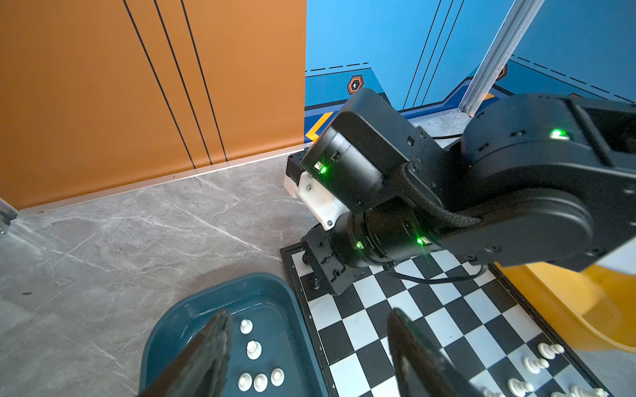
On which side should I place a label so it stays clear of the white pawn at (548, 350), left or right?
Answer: Left
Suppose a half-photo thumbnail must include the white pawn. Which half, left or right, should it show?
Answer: Right
